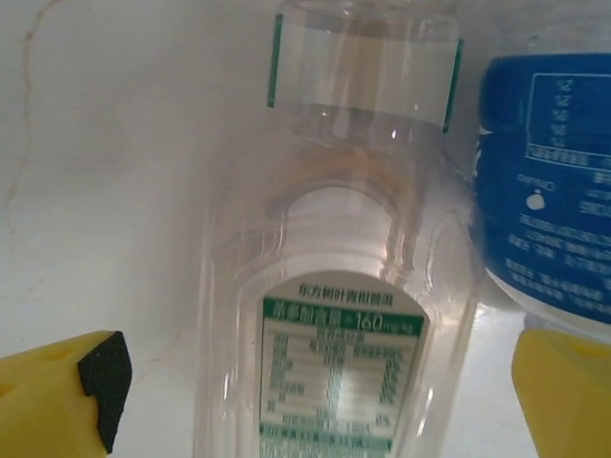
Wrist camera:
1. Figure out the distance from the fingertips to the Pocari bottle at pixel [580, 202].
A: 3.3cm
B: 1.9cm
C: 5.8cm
C
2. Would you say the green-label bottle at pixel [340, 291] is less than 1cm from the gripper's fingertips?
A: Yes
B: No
B
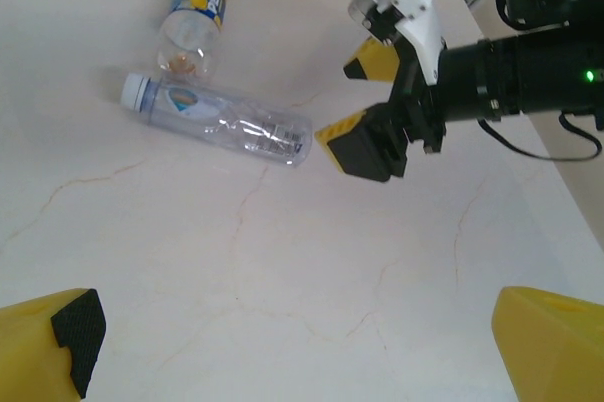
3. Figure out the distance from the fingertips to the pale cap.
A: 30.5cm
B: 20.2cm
A
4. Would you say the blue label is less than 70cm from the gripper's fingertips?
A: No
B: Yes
B
